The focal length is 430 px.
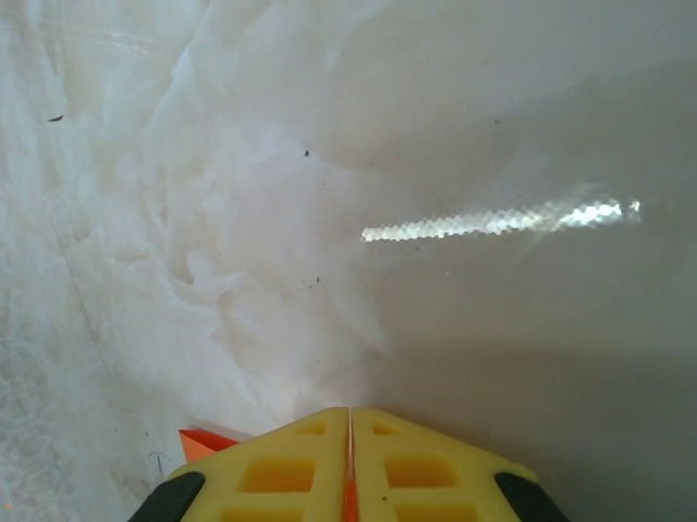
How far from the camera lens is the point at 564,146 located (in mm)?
63

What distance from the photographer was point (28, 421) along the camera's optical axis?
29.4 centimetres

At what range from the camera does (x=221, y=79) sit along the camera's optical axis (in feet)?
0.345

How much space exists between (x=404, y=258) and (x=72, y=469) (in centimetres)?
27.2

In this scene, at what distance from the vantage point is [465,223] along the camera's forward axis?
0.075 m

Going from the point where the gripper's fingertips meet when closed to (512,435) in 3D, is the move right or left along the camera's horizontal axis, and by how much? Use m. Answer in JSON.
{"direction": "right", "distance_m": 0.029}

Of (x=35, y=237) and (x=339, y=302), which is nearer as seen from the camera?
(x=339, y=302)

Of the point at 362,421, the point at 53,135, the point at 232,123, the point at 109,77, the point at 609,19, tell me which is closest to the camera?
the point at 609,19

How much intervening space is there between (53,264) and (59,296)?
0.051 feet

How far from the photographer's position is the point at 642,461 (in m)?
0.065

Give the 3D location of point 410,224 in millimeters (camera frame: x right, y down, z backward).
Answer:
(12, -8, -81)

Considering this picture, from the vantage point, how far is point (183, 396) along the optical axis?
14.8cm

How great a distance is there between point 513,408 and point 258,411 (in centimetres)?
7.4

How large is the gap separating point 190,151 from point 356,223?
0.059 metres

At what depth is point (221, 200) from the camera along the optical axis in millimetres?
114

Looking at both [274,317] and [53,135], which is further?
[53,135]

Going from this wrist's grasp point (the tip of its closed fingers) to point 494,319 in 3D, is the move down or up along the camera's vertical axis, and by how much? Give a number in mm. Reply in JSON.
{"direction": "up", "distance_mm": 26}

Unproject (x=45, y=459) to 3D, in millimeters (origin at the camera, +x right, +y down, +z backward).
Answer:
(-206, 132, -288)

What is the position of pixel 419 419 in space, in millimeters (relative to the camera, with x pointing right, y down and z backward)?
(15, 32, -89)

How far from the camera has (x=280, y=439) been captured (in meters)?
0.074

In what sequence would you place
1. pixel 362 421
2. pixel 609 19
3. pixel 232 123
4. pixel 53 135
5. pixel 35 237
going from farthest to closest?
pixel 35 237 > pixel 53 135 > pixel 232 123 > pixel 362 421 > pixel 609 19

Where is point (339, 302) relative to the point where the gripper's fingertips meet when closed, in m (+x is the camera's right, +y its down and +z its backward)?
(-0.003, -0.027, -0.003)

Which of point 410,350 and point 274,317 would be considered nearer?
point 410,350

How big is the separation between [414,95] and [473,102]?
0.011 meters

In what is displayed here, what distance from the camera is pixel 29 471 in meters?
0.324

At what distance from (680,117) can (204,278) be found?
0.114 metres

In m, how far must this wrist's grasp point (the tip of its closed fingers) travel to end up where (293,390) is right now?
0.024
